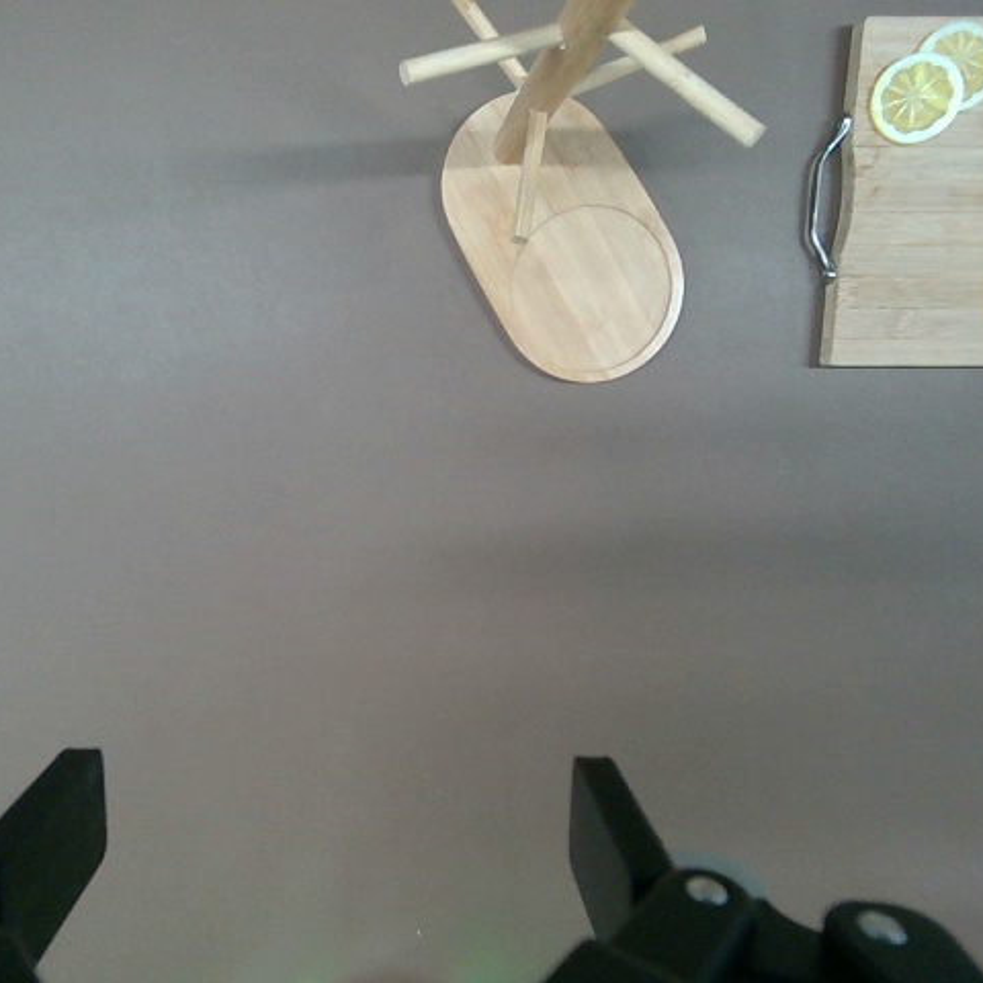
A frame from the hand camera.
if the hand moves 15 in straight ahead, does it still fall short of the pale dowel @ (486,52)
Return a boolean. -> False
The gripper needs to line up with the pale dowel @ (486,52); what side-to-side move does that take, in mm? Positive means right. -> 51
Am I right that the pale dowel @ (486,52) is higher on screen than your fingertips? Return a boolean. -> True
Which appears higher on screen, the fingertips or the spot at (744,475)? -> The spot at (744,475)
